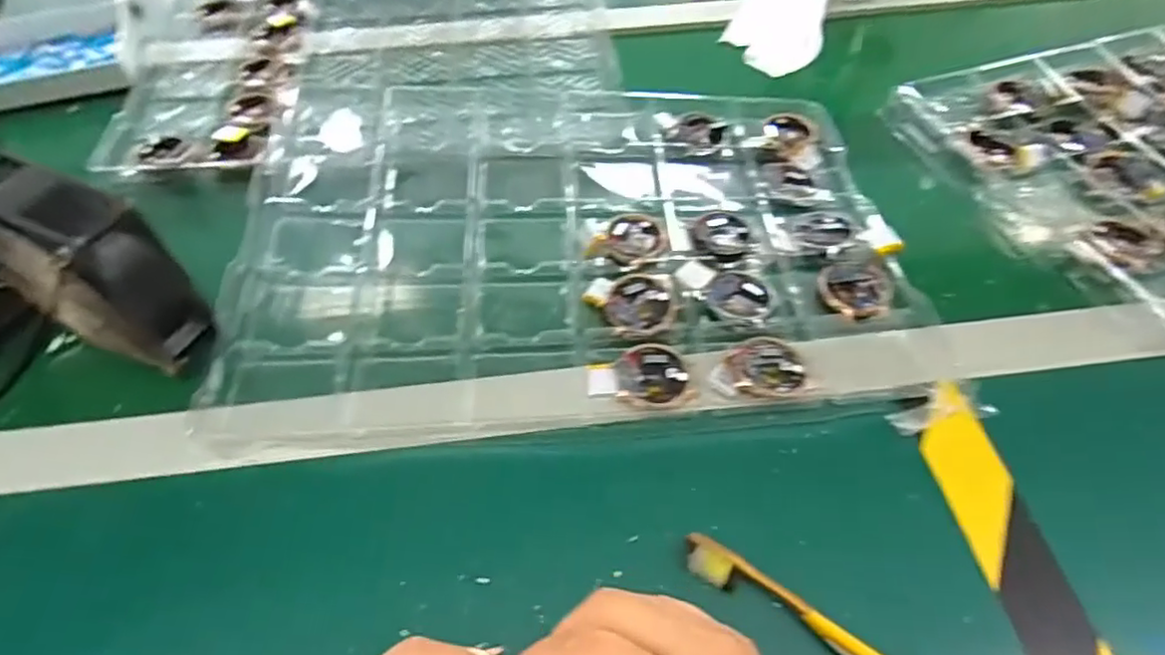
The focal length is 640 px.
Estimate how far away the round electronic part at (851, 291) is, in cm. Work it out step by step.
Edges: (817, 291), (894, 291)
True span ≈ 5.1 cm
Span in pixels = 894 - 817 = 77 px
Depth = focal length * true span / span in pixels = 640 * 5.1 / 77 = 42.4 cm
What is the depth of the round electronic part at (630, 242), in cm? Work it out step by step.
Edges: (583, 252), (666, 233)
True span ≈ 6.0 cm
Span in pixels = sqrt((666 - 583)^2 + (252 - 233)^2) = 85 px
Depth = focal length * true span / span in pixels = 640 * 6.0 / 85 = 45.2 cm
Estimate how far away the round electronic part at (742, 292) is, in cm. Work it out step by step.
Edges: (703, 295), (771, 295)
True span ≈ 4.6 cm
Span in pixels = 771 - 703 = 68 px
Depth = focal length * true span / span in pixels = 640 * 4.6 / 68 = 43.3 cm
